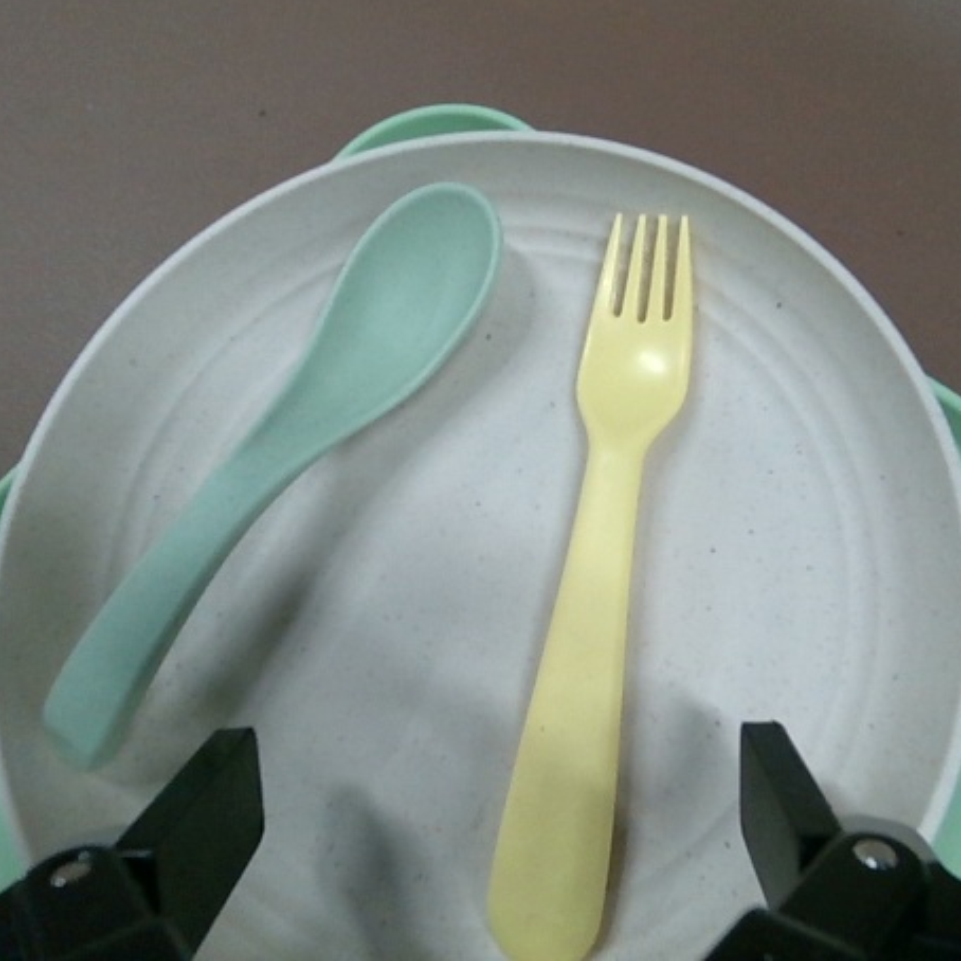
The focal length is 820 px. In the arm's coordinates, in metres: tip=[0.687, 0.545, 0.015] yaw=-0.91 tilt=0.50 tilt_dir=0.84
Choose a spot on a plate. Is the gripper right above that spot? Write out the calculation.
Plate: pixel (371, 623)
Where the gripper would land: (507, 755)
Error right in the picture ≈ -0.031 m
Error up in the picture ≈ 0.028 m
Picture right, in the arm's axes = (cos(yaw), sin(yaw)) = (cos(-0.91), sin(-0.91)) = (0.614, -0.790)
Picture up, in the arm's axes = (-sin(yaw), cos(yaw)) = (0.790, 0.614)
Move = error right × picture right + error up × picture up = -0.031 × (0.614, -0.790) + 0.028 × (0.790, 0.614) = (0.003, 0.042) m
Goal = tip + move = (0.687, 0.545) + (0.003, 0.042) = (0.690, 0.587) m
Length of the move = √(0.003² + 0.042²) = 0.042 m
Lined up (within 0.02 m)? 0.042 ≥ 0.02, so no
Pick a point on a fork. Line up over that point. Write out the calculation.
Fork: pixel (549, 866)
Where the gripper would land: (507, 755)
Error right in the picture ≈ 0.008 m
Error up in the picture ≈ -0.020 m
Picture right, in the arm's axes = (cos(yaw), sin(yaw)) = (cos(-0.91), sin(-0.91)) = (0.614, -0.790)
Picture up, in the arm's axes = (-sin(yaw), cos(yaw)) = (0.790, 0.614)
Move = error right × picture right + error up × picture up = 0.008 × (0.614, -0.790) + (-0.020) × (0.790, 0.614) = (-0.011, -0.019) m
Goal = tip + move = (0.687, 0.545) + (-0.011, -0.019) = (0.676, 0.526) m
Length of the move = √((-0.011)² + (-0.019)²) = 0.022 m
Lined up to begin with (within 0.02 m)? 0.022 ≥ 0.02, so no
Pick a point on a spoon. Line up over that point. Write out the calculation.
Spoon: pixel (413, 284)
Where the gripper would land: (507, 755)
Error right in the picture ≈ -0.018 m
Error up in the picture ≈ 0.099 m
Picture right, in the arm's axes = (cos(yaw), sin(yaw)) = (cos(-0.91), sin(-0.91)) = (0.614, -0.790)
Picture up, in the arm's axes = (-sin(yaw), cos(yaw)) = (0.790, 0.614)
Move = error right × picture right + error up × picture up = -0.018 × (0.614, -0.790) + 0.099 × (0.790, 0.614) = (0.067, 0.075) m
Goal = tip + move = (0.687, 0.545) + (0.067, 0.075) = (0.754, 0.620) m
Length of the move = √(0.067² + 0.075²) = 0.101 m
Lined up to begin with (within 0.02 m)? 0.101 ≥ 0.02, so no
